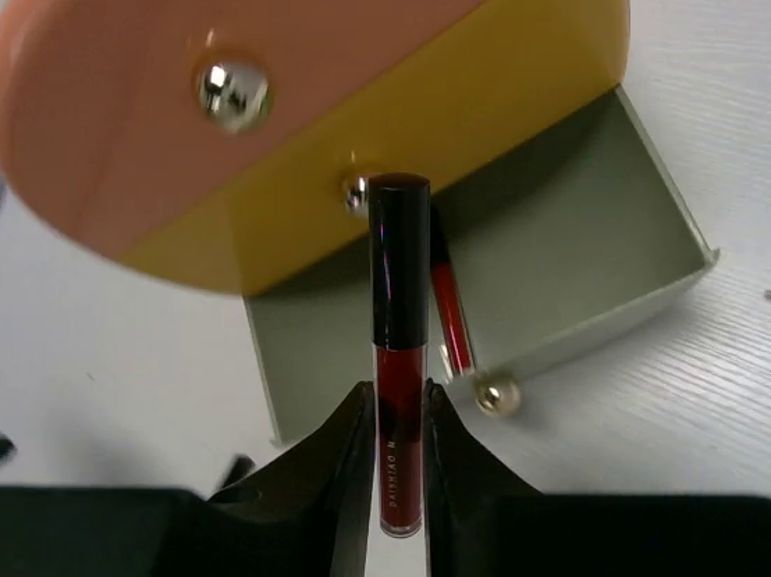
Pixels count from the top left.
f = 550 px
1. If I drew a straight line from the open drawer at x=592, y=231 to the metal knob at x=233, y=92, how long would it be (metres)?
0.184
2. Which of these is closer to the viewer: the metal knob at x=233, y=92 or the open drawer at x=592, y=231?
metal knob
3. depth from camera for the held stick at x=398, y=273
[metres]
0.121
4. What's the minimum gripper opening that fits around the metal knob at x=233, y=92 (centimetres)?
1.9
